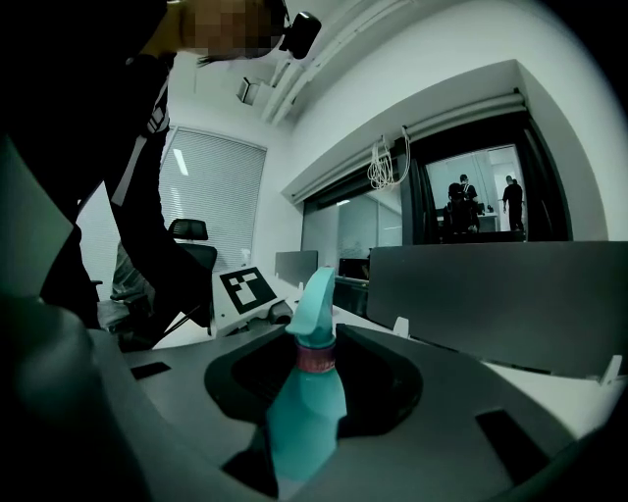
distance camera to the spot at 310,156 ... 1.17 metres.
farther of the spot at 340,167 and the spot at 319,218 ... The spot at 319,218.
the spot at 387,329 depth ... 0.40 metres.
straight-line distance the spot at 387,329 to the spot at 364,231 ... 1.26 metres.
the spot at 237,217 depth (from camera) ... 1.51 metres.
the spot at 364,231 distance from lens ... 1.53 metres.
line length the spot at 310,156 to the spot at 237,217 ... 0.99 metres.
